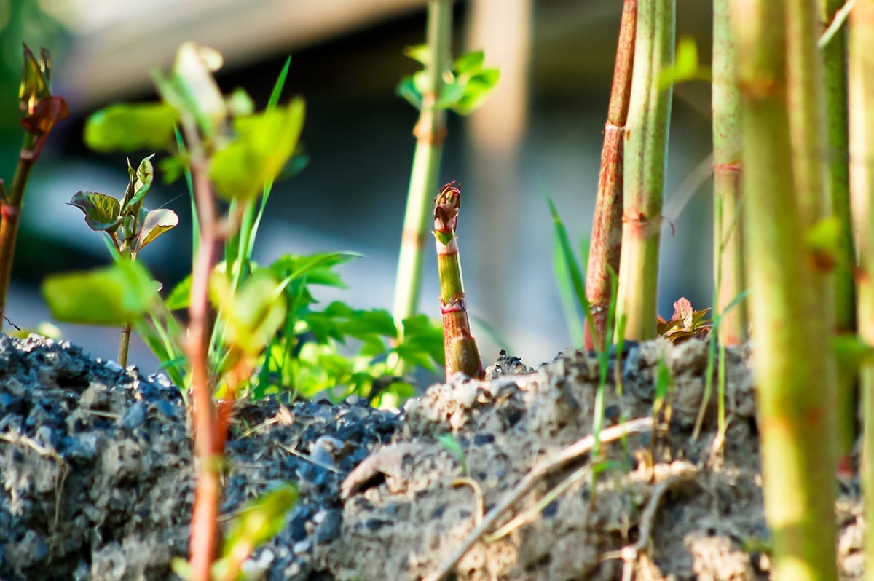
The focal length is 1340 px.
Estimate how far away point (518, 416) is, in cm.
69.5
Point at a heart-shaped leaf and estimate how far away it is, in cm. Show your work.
Pixel: (257, 151)
Opposite edges: (218, 194), (302, 100)
Size in pixels = sqrt((302 - 218)^2 + (194 - 100)^2) = 126 px
Physical size ≈ 4.6 cm
Distance = focal length * physical size / size in pixels = 1340 * 4.6 / 126 = 48.9 cm
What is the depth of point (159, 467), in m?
0.72
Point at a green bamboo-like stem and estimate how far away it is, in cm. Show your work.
Pixel: (453, 288)
Opposite edges: (444, 185), (465, 374)
Size in pixels = sqrt((465 - 444)^2 + (374 - 185)^2) = 190 px
Physical size ≈ 11.0 cm
Distance = focal length * physical size / size in pixels = 1340 * 11.0 / 190 = 77.6 cm
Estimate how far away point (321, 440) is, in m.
0.75
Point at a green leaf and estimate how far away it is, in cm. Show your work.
Pixel: (101, 294)
Opposite edges: (45, 300), (157, 289)
Size in pixels = sqrt((157 - 45)^2 + (300 - 289)^2) = 113 px
Physical size ≈ 4.2 cm
Distance = focal length * physical size / size in pixels = 1340 * 4.2 / 113 = 49.8 cm
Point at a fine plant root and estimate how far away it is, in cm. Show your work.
Pixel: (538, 506)
Opposite edges: (486, 542), (589, 468)
Size in pixels = sqrt((589 - 486)^2 + (542 - 468)^2) = 127 px
Physical size ≈ 5.9 cm
Distance = focal length * physical size / size in pixels = 1340 * 5.9 / 127 = 62.3 cm
